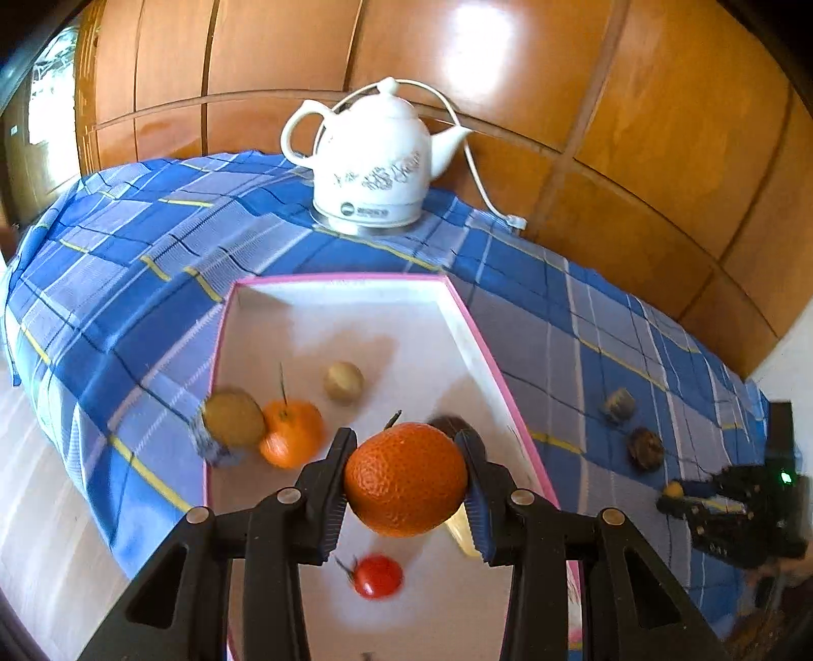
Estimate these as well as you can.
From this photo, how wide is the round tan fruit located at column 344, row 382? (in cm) 2.6 centimetres
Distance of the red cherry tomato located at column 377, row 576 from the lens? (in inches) 4.7 inches
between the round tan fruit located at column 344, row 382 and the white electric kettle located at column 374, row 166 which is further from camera The white electric kettle
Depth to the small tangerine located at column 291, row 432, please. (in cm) 15.1 centimetres
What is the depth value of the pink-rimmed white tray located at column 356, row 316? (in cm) 26.0 centimetres
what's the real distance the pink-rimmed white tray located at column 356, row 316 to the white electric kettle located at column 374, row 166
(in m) 0.177 metres
